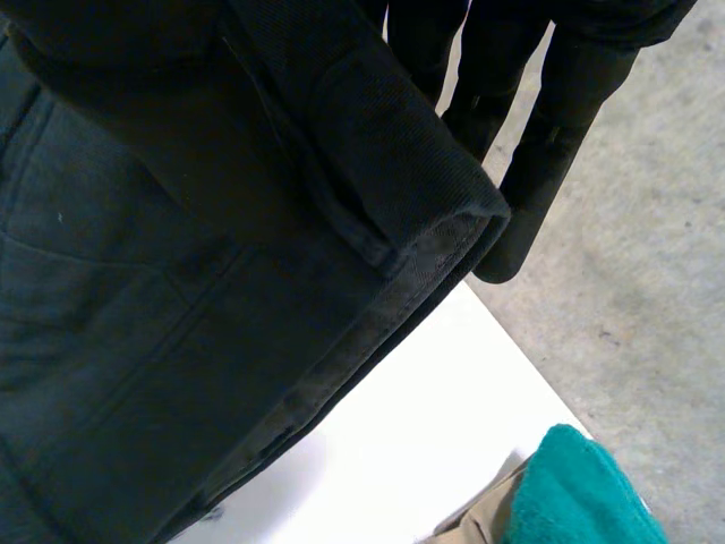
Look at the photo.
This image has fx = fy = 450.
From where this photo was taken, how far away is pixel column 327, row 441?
About 0.352 meters from the camera.

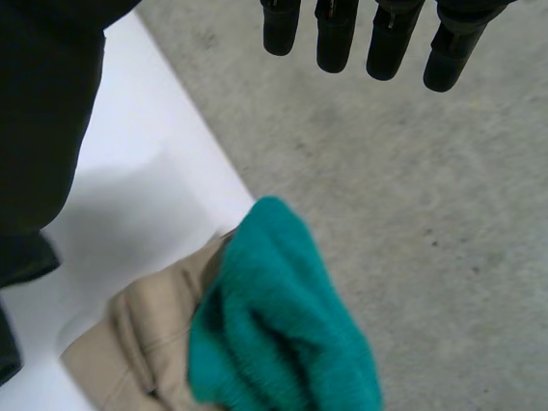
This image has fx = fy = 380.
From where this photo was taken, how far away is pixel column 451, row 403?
About 0.661 meters from the camera.

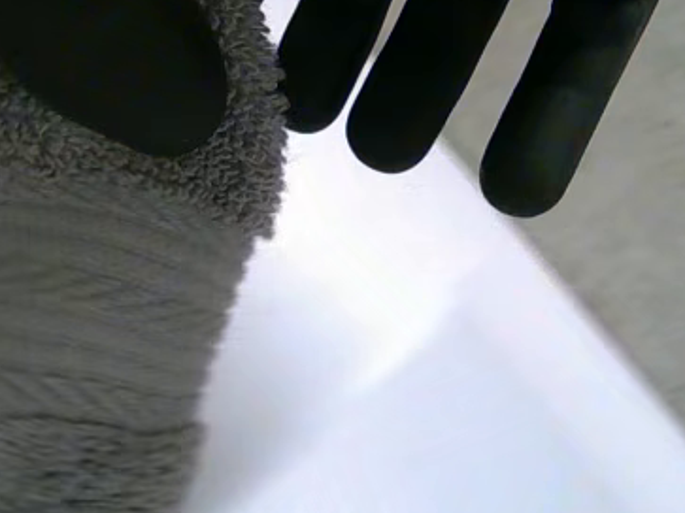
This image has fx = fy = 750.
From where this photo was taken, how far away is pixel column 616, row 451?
About 0.487 meters from the camera.

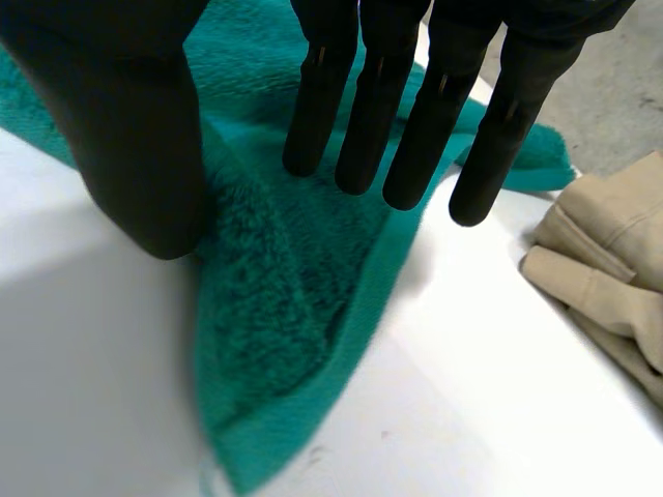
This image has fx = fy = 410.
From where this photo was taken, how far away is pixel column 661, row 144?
About 0.506 meters from the camera.

